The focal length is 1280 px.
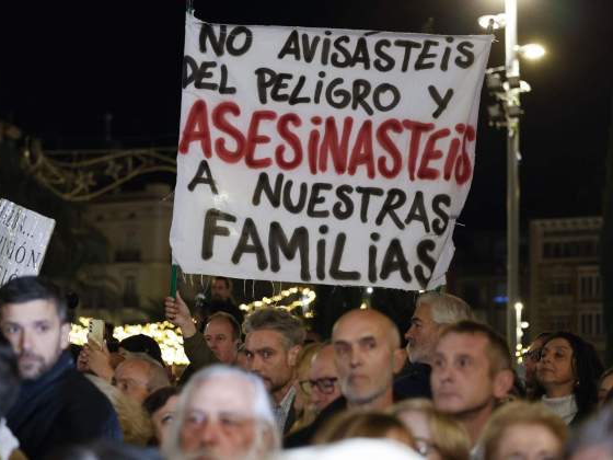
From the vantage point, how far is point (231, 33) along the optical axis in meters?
7.62

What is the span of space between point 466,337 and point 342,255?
1.82m

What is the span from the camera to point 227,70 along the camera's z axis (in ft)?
24.9

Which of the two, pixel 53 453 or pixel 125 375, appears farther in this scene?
pixel 125 375

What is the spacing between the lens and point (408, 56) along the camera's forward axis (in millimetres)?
7650

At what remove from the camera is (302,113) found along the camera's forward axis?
24.9ft

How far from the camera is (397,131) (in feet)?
24.9

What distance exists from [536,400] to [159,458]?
4.16m

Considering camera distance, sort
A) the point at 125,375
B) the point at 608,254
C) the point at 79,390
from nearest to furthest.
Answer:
1. the point at 79,390
2. the point at 125,375
3. the point at 608,254

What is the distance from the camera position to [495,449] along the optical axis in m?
4.28

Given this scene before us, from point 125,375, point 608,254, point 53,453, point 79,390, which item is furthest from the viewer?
point 608,254

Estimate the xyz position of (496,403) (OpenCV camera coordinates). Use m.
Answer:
(0.84, 0.77, 5.64)

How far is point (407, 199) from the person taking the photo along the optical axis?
7.45m

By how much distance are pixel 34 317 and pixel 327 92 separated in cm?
305

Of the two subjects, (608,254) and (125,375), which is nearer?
(125,375)

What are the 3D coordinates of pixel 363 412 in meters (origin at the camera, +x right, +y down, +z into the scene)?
(0.18, 0.58, 4.09)

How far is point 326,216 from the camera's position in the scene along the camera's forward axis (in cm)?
734

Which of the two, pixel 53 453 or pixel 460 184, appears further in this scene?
pixel 460 184

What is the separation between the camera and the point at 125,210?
74.0m

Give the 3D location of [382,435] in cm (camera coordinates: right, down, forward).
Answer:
(23, 63, 391)

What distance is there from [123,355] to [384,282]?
6.95 ft

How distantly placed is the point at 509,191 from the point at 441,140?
10139mm

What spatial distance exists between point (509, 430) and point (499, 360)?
4.20 ft
